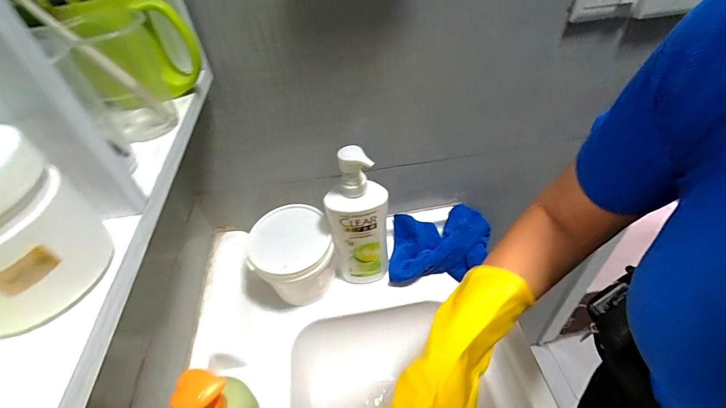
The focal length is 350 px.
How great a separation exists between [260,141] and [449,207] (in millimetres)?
359

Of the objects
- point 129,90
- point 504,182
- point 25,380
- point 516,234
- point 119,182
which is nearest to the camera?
point 25,380

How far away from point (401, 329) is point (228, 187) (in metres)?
0.369

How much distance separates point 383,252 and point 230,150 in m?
0.284

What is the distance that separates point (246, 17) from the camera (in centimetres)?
39.7

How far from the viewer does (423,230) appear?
64.1cm

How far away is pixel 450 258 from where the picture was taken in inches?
22.94

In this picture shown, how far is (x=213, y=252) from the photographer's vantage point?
23.17 inches

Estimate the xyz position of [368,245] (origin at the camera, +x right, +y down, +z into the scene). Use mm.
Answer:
(8, 62, 522)

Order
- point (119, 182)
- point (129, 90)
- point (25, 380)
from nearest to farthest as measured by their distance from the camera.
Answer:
point (25, 380) → point (119, 182) → point (129, 90)

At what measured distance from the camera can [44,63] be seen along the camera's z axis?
0.585 ft

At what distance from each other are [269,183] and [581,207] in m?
0.443

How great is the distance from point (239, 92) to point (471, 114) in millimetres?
330

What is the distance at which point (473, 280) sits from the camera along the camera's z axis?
0.366 meters

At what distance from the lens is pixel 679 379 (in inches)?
9.33

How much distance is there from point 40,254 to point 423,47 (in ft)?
1.451

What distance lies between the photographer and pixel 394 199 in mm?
643

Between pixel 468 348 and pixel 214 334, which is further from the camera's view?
pixel 214 334

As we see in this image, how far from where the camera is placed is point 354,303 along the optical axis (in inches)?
22.61

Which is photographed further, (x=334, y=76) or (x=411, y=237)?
(x=411, y=237)

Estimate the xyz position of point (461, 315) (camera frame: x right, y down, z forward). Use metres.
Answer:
(0.097, 0.109, 0.343)

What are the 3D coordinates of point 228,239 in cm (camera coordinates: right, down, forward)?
(-23.4, 6.2, 61.2)

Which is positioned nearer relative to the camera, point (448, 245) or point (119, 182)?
point (119, 182)
